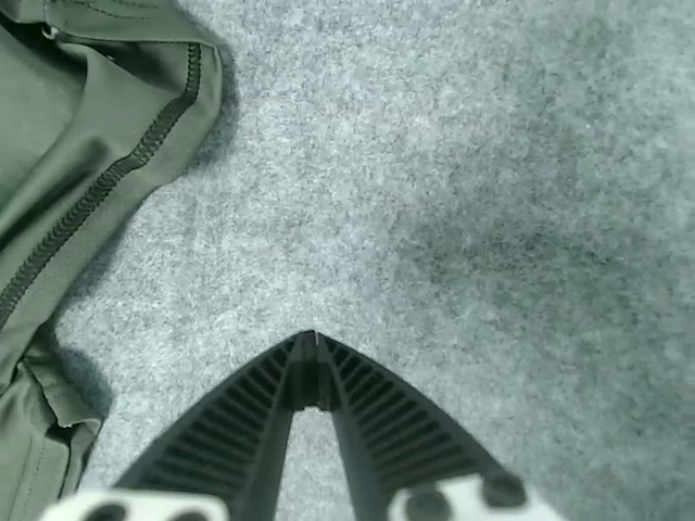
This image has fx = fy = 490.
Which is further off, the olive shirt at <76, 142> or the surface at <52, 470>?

The surface at <52, 470>

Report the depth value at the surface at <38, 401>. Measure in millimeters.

About 184 mm

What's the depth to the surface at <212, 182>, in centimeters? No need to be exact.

About 20 cm

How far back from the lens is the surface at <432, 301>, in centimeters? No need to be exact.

About 19 cm

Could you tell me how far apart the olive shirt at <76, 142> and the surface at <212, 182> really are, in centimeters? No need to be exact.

About 5 cm

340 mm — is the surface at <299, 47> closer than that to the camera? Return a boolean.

True

